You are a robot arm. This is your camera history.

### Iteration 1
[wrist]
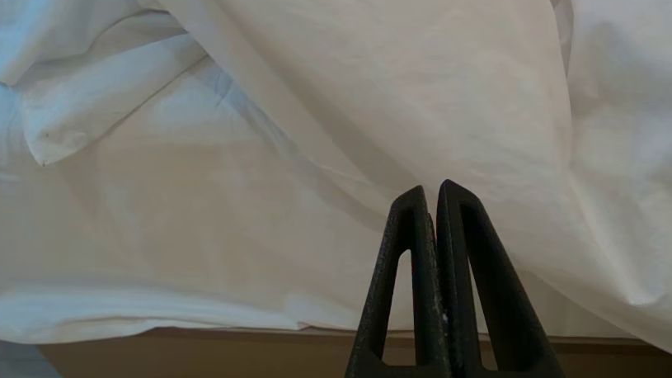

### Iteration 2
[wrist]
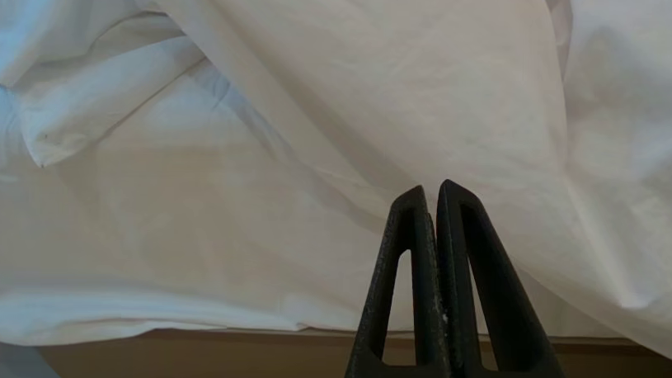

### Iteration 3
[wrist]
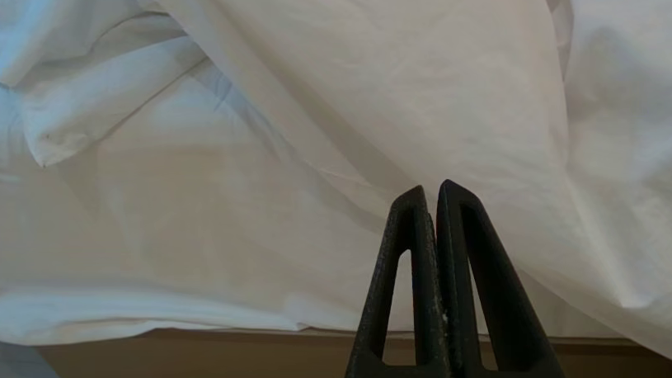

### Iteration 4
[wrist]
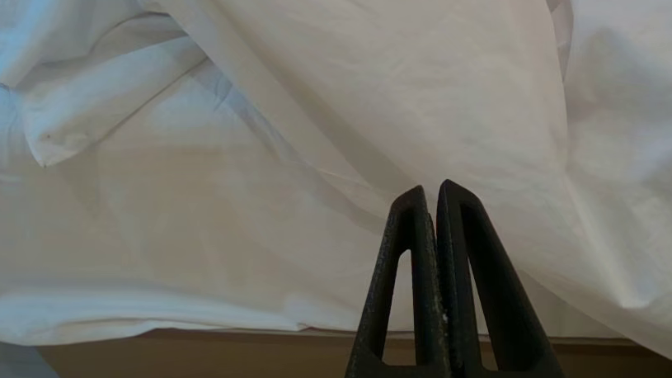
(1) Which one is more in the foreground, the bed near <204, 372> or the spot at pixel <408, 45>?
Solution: spot at pixel <408, 45>
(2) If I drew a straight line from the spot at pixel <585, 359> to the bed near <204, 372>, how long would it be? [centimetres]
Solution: 51.7
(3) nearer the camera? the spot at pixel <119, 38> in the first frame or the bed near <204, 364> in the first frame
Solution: spot at pixel <119, 38> in the first frame
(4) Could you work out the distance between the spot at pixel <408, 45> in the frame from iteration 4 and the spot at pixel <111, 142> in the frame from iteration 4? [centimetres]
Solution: 30.6
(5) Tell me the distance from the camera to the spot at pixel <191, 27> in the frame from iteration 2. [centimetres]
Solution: 40.7
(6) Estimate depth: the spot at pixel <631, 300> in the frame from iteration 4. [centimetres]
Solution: 31.5
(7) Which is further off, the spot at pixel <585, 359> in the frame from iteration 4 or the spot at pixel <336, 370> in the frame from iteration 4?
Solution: spot at pixel <336, 370> in the frame from iteration 4
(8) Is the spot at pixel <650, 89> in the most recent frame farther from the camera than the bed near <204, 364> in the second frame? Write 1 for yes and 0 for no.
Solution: 0
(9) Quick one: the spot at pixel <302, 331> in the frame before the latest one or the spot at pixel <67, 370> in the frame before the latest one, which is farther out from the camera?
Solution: spot at pixel <67, 370> in the frame before the latest one
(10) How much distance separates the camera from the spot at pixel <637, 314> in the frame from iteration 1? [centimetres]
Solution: 31.6
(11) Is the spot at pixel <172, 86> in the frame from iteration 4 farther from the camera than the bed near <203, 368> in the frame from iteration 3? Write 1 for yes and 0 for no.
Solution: 0
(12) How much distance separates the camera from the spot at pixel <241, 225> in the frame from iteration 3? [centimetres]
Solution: 52.2
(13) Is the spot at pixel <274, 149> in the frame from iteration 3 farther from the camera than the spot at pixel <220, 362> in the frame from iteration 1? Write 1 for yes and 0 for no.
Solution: 0
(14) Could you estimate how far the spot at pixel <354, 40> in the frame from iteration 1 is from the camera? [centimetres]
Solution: 34.3
